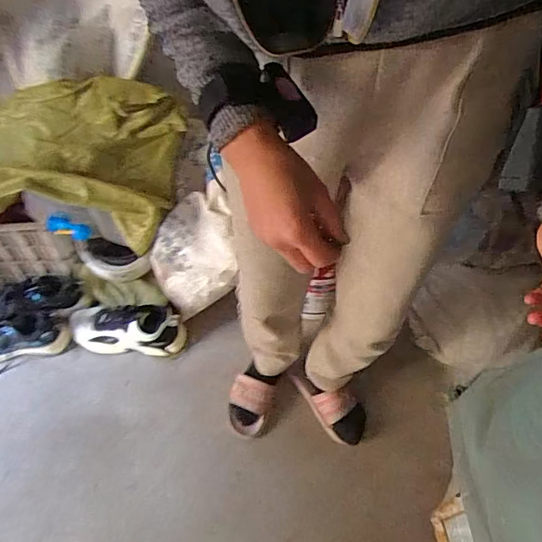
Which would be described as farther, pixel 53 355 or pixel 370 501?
pixel 53 355

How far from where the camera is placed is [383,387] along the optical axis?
41.15 inches

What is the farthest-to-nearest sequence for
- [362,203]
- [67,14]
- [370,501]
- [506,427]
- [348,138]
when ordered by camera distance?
1. [67,14]
2. [370,501]
3. [362,203]
4. [348,138]
5. [506,427]

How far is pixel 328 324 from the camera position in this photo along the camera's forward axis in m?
0.819

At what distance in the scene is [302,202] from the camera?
0.355 meters

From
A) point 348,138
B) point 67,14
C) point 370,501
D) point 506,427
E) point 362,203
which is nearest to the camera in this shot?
point 506,427

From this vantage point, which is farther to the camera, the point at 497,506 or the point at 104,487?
the point at 104,487

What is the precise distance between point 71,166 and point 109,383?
0.522 metres

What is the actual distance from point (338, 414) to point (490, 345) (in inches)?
13.93

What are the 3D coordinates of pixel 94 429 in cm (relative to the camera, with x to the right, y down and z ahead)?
(-40.4, 36.1, 99.6)

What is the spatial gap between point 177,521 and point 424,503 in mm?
504

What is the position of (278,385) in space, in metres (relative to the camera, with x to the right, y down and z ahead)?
(0.017, 0.265, 1.010)

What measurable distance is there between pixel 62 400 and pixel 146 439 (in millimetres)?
241

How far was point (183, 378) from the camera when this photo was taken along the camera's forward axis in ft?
3.452

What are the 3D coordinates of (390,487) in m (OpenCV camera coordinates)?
(0.252, 0.457, 0.920)

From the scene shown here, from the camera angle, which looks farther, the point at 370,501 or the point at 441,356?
the point at 441,356

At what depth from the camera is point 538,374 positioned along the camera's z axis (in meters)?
0.357

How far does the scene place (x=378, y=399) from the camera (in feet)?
3.377

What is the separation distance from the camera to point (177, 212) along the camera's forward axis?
902mm

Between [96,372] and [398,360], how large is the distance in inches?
29.46

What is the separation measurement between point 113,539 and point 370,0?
99.4 centimetres

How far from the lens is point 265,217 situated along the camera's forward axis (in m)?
0.364

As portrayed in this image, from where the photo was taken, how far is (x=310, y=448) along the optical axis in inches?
37.54
